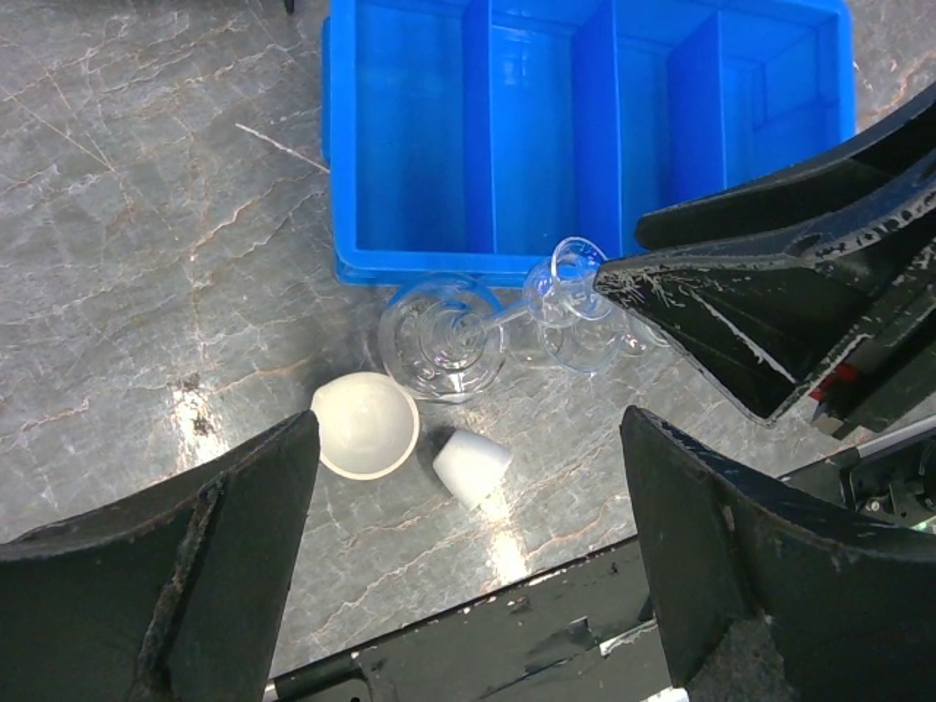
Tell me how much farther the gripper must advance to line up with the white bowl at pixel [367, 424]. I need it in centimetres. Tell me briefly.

10.8 centimeters ahead.

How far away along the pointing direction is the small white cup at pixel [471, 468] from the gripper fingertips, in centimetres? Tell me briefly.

8.7 centimeters along the approach axis.

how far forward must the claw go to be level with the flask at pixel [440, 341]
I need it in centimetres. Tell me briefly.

Roughly 13.3 centimeters.

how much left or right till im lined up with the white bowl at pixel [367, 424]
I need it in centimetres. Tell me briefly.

Approximately 6.4 centimeters to the left.

